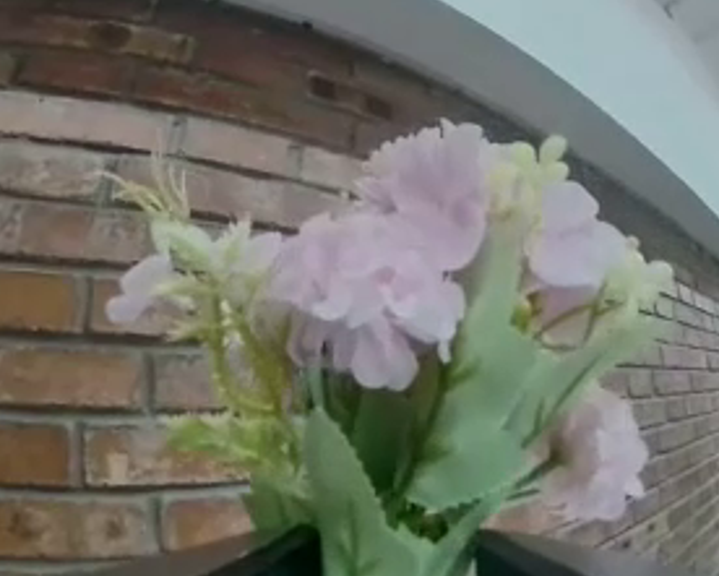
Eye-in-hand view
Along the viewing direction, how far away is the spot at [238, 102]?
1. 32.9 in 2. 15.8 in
2

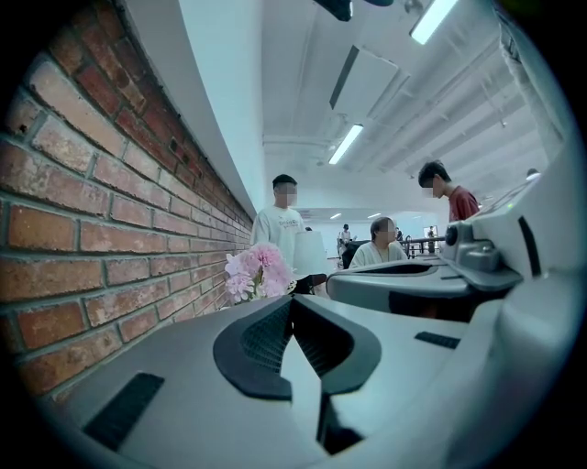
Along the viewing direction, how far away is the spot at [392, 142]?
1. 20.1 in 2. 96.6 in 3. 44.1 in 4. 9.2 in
2

